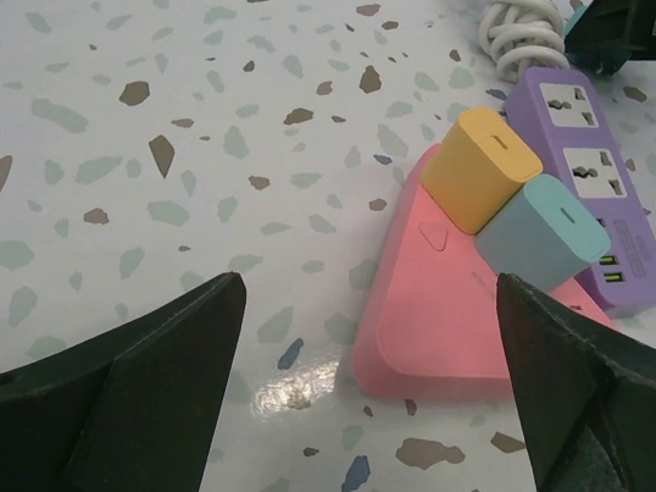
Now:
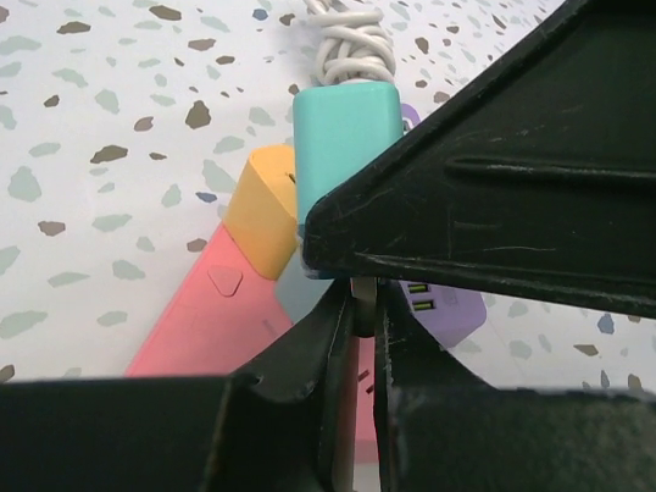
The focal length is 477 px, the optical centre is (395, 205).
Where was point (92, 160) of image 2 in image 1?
[285, 121]
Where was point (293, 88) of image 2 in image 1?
[453, 53]
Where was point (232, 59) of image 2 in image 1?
[396, 24]
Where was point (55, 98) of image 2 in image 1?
[251, 63]
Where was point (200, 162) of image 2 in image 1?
[375, 126]
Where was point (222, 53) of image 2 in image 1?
[387, 18]
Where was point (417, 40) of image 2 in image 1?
[572, 2]
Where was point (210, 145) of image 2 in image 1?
[382, 110]
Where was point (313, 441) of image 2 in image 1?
on the gripper
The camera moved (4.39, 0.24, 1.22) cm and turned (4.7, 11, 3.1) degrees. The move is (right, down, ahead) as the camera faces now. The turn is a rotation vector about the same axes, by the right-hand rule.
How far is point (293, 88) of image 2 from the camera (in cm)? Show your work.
Match in image 1: (453, 53)
Lens distortion: small
Corrected for the turn = (453, 53) rotated by (-4.7, -11, -3.1) degrees = (354, 95)
Disparity in x = 354 − 293 = 61 px
Pixels from centre = 354 − 395 = -41 px
Depth = (focal length × move right − pixels from centre × move ahead) ÷ disparity = (477 × 4.39 − (-41) × 1.22) ÷ 61 = (2094.03 − (-50.02)) ÷ 61 = 2144.05 ÷ 61 = 35.1 cm
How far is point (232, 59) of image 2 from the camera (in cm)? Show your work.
Match in image 1: (396, 24)
Lens distortion: small
Corrected for the turn = (396, 24) rotated by (-4.7, -11, -3.1) degrees = (296, 67)
Disparity in x = 296 − 232 = 64 px
Pixels from centre = 296 − 395 = -99 px
Depth = (focal length × move right − pixels from centre × move ahead) ÷ disparity = (477 × 4.39 − (-99) × 1.22) ÷ 64 = (2094.03 − (-120.78)) ÷ 64 = 2214.81 ÷ 64 = 34.6 cm
